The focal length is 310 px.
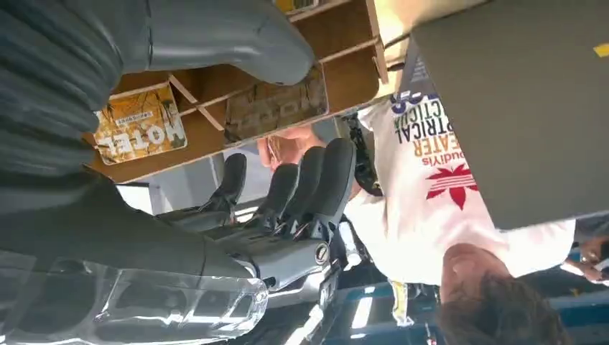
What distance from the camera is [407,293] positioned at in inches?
79.53
